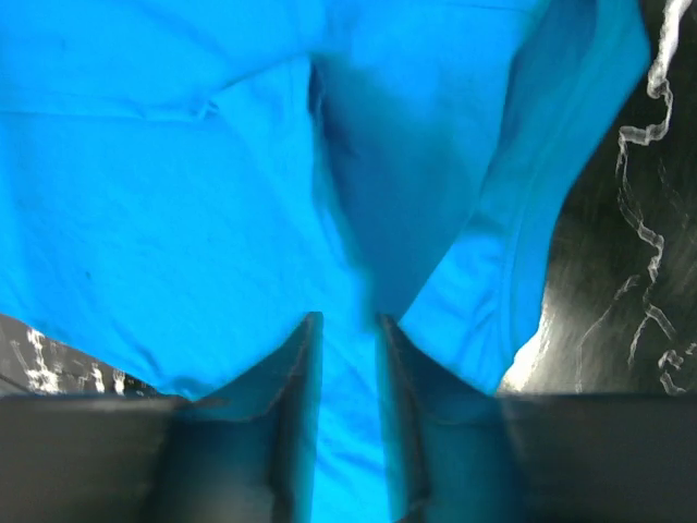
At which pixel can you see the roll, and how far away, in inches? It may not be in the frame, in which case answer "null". null
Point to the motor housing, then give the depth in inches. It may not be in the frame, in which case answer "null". null
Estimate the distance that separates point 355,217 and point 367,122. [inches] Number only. 2.0
